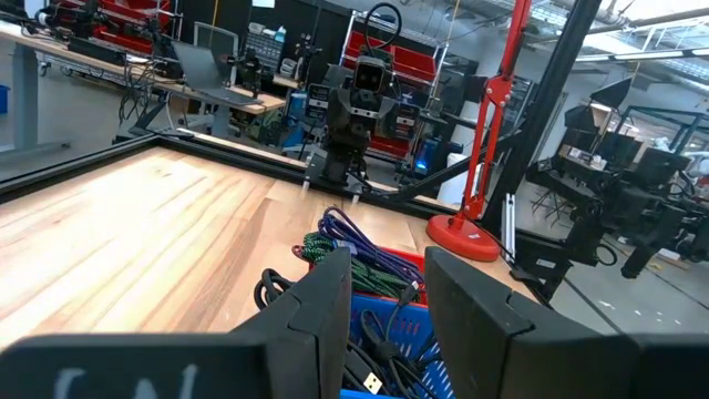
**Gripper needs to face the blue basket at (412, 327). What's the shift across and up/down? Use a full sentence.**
Aligning the claw with the blue basket at (412, 327) in the tool frame takes 43 mm to the right and 179 mm down.

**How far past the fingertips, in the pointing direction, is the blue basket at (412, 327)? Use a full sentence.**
In the gripper's forward direction, the gap from the tips to the blue basket at (412, 327) measures 193 mm.

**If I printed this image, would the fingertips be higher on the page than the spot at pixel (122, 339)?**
Yes.

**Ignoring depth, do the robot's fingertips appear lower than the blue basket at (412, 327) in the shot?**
No.

